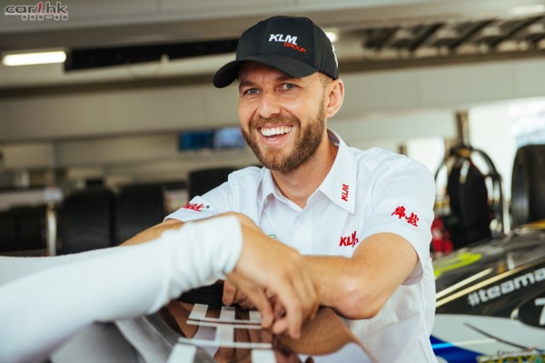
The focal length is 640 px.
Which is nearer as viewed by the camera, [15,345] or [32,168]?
[15,345]

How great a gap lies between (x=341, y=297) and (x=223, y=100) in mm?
8705

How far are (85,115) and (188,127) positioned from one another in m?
1.58

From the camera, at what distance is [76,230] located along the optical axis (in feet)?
13.9

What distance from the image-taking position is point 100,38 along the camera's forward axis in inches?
224

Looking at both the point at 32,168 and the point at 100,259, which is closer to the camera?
the point at 100,259

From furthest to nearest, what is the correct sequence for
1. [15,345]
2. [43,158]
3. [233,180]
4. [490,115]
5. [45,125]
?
1. [490,115]
2. [43,158]
3. [45,125]
4. [233,180]
5. [15,345]

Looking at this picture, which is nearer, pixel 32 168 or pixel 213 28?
pixel 213 28

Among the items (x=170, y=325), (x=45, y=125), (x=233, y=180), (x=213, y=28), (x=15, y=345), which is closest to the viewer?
(x=15, y=345)

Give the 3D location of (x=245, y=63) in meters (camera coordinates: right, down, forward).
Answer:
(-0.07, -0.29, 1.55)

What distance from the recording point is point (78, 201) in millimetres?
4344

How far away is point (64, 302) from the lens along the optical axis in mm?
667

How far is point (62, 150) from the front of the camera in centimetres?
1205

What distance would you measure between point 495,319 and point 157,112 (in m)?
8.02

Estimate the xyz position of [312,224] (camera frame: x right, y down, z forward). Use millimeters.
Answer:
(97, 104, 1565)

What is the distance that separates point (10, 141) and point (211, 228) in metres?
9.82

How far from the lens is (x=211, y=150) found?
12.6 metres

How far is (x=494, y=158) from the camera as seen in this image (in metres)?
15.3

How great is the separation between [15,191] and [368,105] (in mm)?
6657

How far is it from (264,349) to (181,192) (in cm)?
1059

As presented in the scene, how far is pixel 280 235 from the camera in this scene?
5.30ft

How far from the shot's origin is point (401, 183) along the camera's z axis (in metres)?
1.44

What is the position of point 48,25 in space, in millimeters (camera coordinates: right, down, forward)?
(-1913, -1335, 5469)
